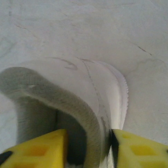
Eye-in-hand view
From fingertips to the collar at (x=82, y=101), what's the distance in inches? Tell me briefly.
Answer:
Distance from the claw tips to the collar at (x=82, y=101) is estimated at 1.4 in.
